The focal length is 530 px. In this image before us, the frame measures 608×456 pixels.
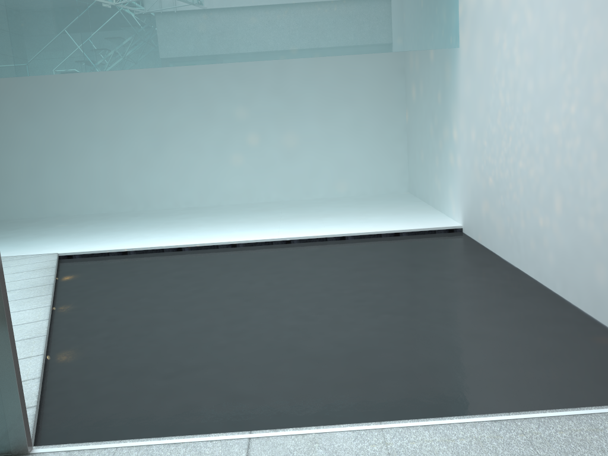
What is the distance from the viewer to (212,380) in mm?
2307

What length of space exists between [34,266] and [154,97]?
3.16m

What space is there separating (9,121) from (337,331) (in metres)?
5.98

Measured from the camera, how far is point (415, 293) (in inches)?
128

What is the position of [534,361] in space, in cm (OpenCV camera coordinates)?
(100, 66, 229)

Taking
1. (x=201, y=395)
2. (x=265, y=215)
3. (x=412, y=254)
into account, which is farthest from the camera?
(x=265, y=215)

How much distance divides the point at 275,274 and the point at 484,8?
2514 millimetres

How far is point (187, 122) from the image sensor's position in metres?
6.87

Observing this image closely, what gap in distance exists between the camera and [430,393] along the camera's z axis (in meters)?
2.08

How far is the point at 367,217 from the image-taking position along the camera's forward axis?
5499 millimetres

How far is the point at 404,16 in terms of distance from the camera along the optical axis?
4507mm

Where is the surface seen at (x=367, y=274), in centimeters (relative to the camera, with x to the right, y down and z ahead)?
(45, 45, 372)

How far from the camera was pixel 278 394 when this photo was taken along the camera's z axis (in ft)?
7.07

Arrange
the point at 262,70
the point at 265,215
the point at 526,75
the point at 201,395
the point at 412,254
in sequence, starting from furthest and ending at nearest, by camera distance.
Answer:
the point at 262,70 → the point at 265,215 → the point at 412,254 → the point at 526,75 → the point at 201,395

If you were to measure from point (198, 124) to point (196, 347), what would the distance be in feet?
15.3

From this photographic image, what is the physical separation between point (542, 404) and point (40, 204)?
6.75 meters

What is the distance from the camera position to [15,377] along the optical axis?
67.4 inches

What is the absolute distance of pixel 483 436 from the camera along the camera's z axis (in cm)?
169

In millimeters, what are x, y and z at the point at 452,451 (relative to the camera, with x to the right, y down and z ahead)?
(460, 748, 1627)

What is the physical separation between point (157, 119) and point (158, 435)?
18.1ft

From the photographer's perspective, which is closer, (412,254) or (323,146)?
(412,254)

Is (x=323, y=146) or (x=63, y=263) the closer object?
(x=63, y=263)

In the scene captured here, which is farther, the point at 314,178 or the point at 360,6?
the point at 314,178
